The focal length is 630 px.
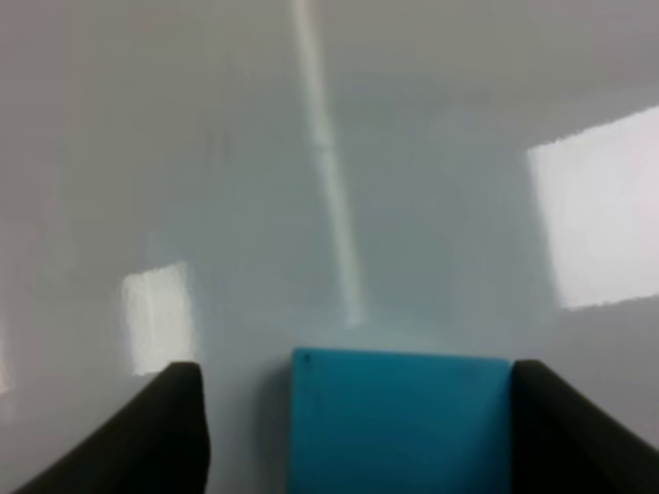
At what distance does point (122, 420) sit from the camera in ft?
0.311

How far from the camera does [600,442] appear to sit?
8.7 centimetres

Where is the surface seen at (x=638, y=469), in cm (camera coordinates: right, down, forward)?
(3.9, 2.8, 8.1)

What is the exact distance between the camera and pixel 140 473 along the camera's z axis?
0.287 feet

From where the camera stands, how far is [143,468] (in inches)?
3.48

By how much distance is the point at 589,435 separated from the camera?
0.291 feet

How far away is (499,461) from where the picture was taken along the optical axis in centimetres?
10.6

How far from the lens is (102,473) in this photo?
81 mm

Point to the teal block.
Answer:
(402, 438)

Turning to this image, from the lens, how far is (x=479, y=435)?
0.106 m
